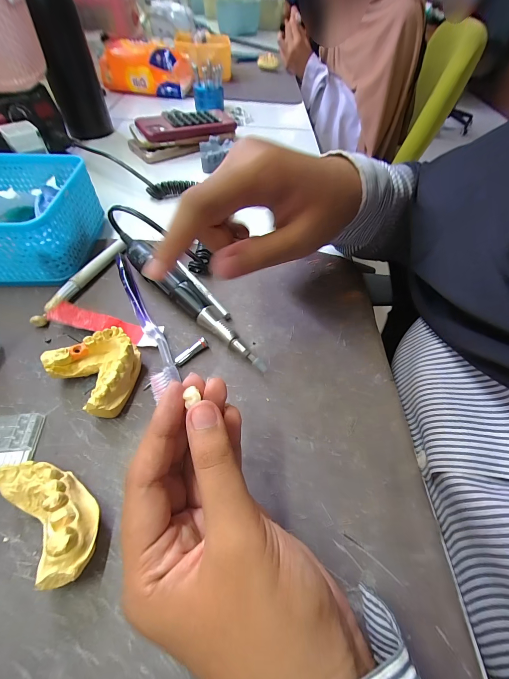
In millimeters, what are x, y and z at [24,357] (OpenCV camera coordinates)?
(-182, 14, 220)

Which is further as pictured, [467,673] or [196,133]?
[196,133]

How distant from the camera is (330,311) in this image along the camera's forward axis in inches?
10.56

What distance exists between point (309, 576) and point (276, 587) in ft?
0.051

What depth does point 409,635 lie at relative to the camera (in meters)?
0.140

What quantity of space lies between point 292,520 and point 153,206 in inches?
15.03

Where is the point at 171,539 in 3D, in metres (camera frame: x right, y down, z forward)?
(-0.033, 0.081, 0.112)

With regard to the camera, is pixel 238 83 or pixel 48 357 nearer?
pixel 48 357

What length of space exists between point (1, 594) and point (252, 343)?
8.01 inches

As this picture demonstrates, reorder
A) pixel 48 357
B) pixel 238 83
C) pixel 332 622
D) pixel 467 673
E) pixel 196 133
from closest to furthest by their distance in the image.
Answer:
pixel 332 622 → pixel 467 673 → pixel 48 357 → pixel 196 133 → pixel 238 83

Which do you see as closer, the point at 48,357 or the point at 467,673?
the point at 467,673

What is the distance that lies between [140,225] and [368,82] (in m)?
0.762

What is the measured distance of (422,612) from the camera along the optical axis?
14.6cm

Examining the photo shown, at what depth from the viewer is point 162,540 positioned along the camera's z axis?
0.362ft

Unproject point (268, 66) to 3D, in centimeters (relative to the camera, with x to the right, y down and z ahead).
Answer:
(3.8, -73.3, 74.7)

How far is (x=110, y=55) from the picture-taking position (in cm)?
54.1

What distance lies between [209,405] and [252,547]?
0.183 ft

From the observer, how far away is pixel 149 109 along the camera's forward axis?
60.3 cm

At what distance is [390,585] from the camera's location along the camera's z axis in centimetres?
15.1

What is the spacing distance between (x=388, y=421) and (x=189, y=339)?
169 millimetres

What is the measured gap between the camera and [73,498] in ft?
0.497

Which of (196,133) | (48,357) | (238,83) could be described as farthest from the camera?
(238,83)

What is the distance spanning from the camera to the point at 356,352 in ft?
0.789
